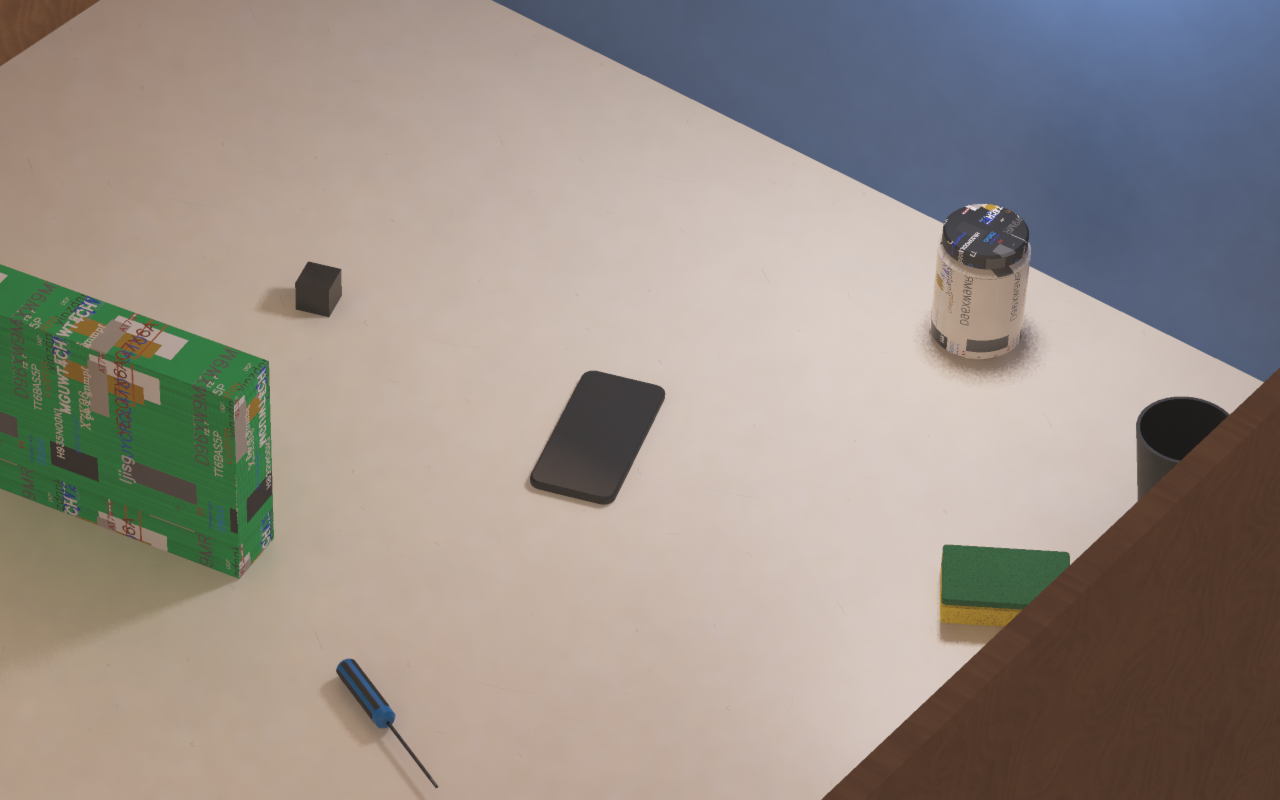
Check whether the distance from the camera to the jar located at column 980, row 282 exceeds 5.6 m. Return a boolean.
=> False
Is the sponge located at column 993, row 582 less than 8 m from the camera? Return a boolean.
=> True
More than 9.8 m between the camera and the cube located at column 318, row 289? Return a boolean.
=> False
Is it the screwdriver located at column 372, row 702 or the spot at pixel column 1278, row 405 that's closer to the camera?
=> The spot at pixel column 1278, row 405
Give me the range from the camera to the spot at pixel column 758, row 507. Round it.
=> 3.8 m
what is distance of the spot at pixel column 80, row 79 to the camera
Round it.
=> 4.2 m
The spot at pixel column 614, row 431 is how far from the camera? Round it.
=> 3.9 m
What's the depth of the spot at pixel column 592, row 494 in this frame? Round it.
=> 3.8 m
